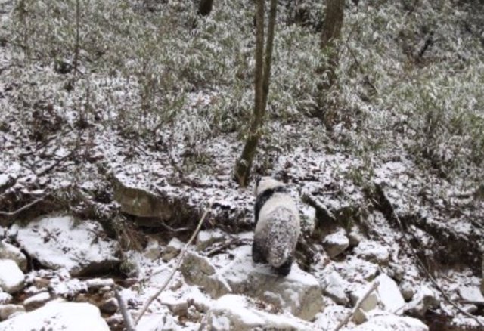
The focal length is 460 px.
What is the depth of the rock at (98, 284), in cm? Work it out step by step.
Edges: (86, 285), (115, 283)
Actual span ≈ 32.3 cm
Span in pixels = √((115 − 86)² + (285 − 283)²) = 29 px
Distance from the camera = focal length × actual span ÷ span in pixels = 460 × 32.3 ÷ 29 = 512.3 cm
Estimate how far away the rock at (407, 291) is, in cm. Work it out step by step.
Edges: (402, 282), (411, 299)
Actual span ≈ 26.4 cm
Span in pixels = √((411 − 402)² + (299 − 282)²) = 19 px
Distance from the camera = focal length × actual span ÷ span in pixels = 460 × 26.4 ÷ 19 = 639.2 cm
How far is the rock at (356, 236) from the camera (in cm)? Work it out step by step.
Edges: (352, 227), (357, 245)
Actual span ≈ 27.3 cm
Span in pixels = √((357 − 352)² + (245 − 227)²) = 19 px
Distance from the camera = focal length × actual span ÷ span in pixels = 460 × 27.3 ÷ 19 = 660.9 cm
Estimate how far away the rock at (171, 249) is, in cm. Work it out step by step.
Edges: (179, 239), (165, 261)
Actual span ≈ 32.7 cm
Span in pixels = √((179 − 165)² + (261 − 239)²) = 26 px
Distance from the camera = focal length × actual span ÷ span in pixels = 460 × 32.7 ÷ 26 = 578.5 cm
